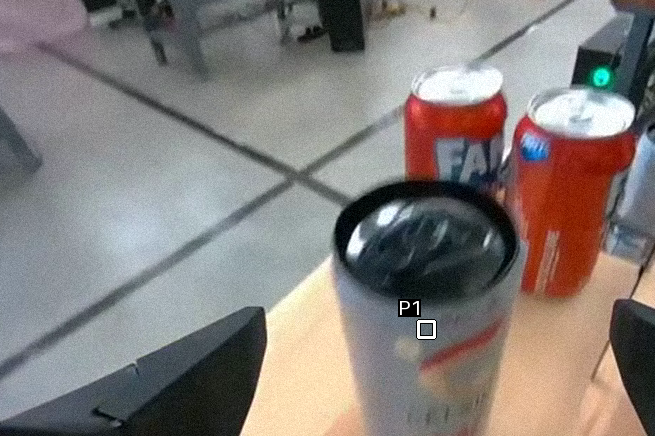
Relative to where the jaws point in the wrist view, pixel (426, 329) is 0.006 metres down.
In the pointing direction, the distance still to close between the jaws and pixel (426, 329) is 0.009 metres.
